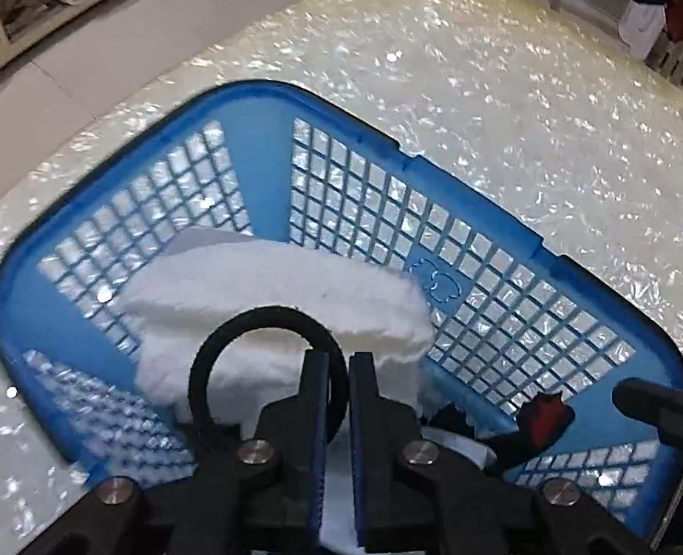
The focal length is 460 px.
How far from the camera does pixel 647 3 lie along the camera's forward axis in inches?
23.51

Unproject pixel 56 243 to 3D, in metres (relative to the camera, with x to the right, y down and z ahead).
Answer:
(-0.124, -0.013, 0.169)

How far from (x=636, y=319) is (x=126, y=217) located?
0.750 ft

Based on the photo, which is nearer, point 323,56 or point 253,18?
point 323,56

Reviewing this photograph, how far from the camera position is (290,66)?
411 mm

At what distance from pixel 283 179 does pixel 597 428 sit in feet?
0.693

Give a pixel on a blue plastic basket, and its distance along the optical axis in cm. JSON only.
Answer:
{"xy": [485, 222], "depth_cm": 17.7}

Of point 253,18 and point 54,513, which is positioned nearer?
point 54,513

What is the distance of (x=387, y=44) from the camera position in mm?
434

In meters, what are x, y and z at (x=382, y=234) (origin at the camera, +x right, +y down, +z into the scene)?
(0.021, -0.022, 0.230)

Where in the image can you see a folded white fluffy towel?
(270, 296)

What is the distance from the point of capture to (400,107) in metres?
0.391

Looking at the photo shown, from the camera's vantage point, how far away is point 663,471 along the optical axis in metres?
0.129

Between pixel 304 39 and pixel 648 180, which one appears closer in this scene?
pixel 648 180

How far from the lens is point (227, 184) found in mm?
239

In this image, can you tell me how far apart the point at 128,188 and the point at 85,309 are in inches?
2.57

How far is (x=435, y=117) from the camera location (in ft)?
1.261

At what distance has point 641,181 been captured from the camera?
36.5cm

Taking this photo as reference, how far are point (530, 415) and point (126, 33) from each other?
145.1cm
